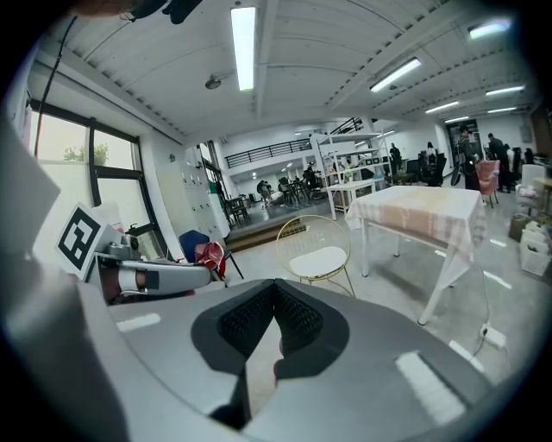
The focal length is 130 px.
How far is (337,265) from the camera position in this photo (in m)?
0.77

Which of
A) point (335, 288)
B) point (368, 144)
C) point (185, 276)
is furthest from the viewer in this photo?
point (368, 144)

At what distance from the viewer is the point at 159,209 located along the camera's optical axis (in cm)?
163.6

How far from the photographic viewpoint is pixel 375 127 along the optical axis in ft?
11.28

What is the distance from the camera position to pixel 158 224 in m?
1.67

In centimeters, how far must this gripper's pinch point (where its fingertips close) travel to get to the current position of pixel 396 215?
85.7

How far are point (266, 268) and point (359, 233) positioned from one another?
5.050 feet

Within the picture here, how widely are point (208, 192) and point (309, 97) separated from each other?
311.4 cm

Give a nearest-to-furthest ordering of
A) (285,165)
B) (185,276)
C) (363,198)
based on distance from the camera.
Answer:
(185,276) < (363,198) < (285,165)

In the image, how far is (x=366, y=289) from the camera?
3.102ft

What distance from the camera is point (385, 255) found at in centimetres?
123.5

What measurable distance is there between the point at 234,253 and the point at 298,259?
1.90 m

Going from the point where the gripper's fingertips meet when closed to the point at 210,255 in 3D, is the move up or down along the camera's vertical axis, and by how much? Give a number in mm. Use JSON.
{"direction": "down", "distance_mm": 400}

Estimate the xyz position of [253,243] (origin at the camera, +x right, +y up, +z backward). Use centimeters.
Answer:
(-46.0, -54.2, -259.0)

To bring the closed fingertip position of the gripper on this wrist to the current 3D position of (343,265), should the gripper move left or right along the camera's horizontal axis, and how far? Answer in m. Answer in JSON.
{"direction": "right", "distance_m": 0.444}

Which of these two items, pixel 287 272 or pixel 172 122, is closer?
pixel 287 272

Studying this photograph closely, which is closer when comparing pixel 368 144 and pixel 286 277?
pixel 286 277

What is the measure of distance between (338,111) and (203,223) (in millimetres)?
4234

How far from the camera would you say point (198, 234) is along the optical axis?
1.58 meters

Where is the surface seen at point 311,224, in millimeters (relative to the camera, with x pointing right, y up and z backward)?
(822, -160, -2937)

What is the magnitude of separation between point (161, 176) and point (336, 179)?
11.698 ft

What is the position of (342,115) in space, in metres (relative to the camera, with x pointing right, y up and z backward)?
(1.847, 2.810, -2.846)

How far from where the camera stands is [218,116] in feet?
7.42

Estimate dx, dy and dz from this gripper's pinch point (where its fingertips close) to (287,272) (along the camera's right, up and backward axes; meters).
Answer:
(0.152, -0.630, -1.434)

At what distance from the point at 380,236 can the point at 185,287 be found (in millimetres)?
2220

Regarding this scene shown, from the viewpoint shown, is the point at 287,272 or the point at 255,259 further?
the point at 255,259

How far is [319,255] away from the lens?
0.94 metres
